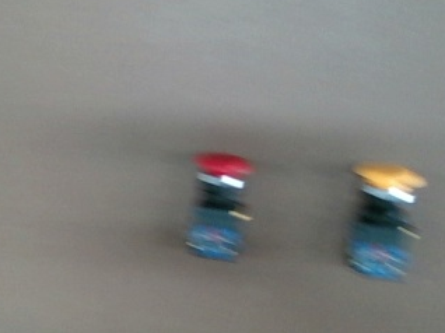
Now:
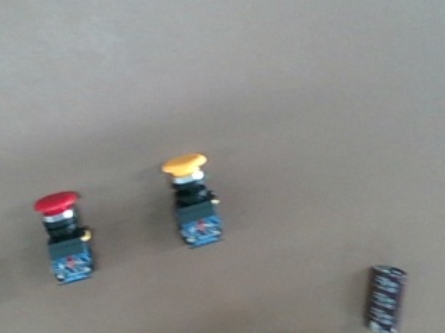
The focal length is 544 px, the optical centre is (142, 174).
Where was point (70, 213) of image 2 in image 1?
[233, 182]
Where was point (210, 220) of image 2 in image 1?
[390, 251]
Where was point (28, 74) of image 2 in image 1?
[248, 9]
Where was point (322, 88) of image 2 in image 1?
out of view
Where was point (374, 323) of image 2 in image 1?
out of view
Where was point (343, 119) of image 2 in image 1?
out of view
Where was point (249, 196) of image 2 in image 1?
out of view
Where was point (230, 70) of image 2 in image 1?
out of view
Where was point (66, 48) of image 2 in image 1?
out of view
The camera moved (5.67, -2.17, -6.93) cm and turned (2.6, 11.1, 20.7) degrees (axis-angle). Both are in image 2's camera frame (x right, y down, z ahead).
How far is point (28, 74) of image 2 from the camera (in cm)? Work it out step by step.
Same point in image 1: (248, 9)
Lens distortion: small
With the camera's turn undone = (248, 9) rotated by (-2.6, -11.1, -20.7) degrees = (84, 29)
Disparity in x = 84 - 28 = 56 px
Pixels from centre = 84 - 142 = -58 px
Depth = (focal length · move right - pixels from centre · move ahead) / disparity = (544 · 5.67 - (-58) · (-6.93)) / 56 = (3084.48 - 401.94) / 56 = 2682.54 / 56 = 47.9 cm
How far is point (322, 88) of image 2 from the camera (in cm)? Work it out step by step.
Same point in image 1: out of view, so can't triangulate
Depth ≈ 49.9 cm
